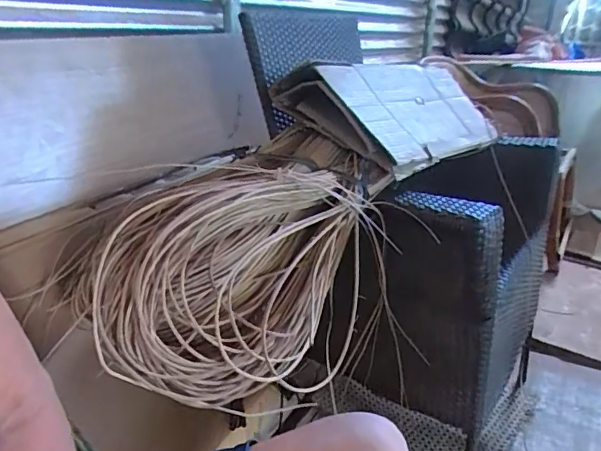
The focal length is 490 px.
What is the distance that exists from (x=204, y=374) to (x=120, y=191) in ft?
1.734

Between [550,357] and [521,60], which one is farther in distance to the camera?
[521,60]

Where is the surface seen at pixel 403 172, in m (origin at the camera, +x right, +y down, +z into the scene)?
(0.174, -0.090, 0.829)

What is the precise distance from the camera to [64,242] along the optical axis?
779mm

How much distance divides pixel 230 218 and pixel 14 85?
0.492 meters

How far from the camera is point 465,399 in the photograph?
0.902m

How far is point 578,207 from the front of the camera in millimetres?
2425

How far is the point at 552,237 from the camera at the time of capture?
1.614 metres

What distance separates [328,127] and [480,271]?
36.1cm

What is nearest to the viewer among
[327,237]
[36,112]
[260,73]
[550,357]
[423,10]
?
[327,237]

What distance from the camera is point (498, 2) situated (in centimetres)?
248.2

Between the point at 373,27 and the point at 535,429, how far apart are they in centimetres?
162.6

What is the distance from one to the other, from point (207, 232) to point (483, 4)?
2.411 metres

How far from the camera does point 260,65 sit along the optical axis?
100.7 cm

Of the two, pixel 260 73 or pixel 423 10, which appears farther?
pixel 423 10

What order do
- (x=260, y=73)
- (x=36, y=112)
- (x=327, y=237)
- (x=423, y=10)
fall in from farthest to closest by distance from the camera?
(x=423, y=10), (x=260, y=73), (x=36, y=112), (x=327, y=237)

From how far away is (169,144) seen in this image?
124.7 cm

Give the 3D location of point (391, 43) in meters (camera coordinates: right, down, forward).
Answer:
(0.406, -0.812, 2.176)

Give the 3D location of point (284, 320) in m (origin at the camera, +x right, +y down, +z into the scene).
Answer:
(-0.021, 0.127, 0.656)

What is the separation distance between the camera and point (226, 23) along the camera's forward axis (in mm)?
1377

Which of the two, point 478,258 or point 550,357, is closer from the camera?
point 478,258

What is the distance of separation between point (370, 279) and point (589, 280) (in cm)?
123.4

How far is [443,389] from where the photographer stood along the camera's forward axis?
93.4 centimetres
